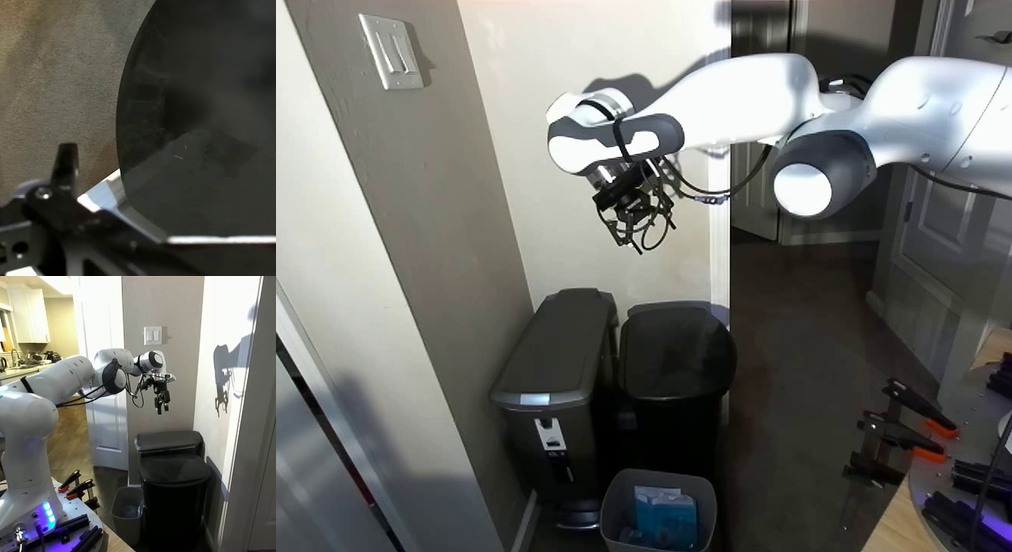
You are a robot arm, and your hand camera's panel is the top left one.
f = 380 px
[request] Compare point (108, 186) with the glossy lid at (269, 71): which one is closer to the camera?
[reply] The glossy lid at (269, 71)
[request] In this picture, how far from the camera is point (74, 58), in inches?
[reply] Around 47.9 inches
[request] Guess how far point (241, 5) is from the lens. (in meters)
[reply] Around 0.449 meters
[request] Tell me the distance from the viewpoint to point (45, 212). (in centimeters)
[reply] Around 10.6 centimeters
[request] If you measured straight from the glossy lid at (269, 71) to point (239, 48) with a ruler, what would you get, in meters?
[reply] Around 0.045 meters
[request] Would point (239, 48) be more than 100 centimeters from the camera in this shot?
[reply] Nope
